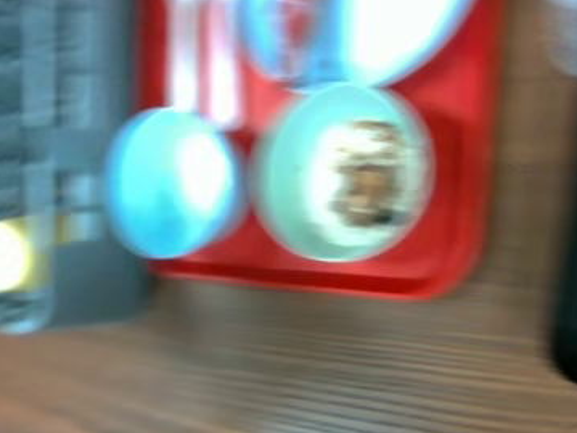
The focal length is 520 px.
The camera sees the pale blue bowl at x=175, y=192 at a depth of 46.6 cm.
The mint green bowl at x=293, y=193 is roughly 12.5 cm across.
The distance from the camera to the red tray at x=450, y=89 is 36.0 cm.
Going straight from the pale blue bowl at x=175, y=192 to the mint green bowl at x=293, y=193 covers 13.1 cm.
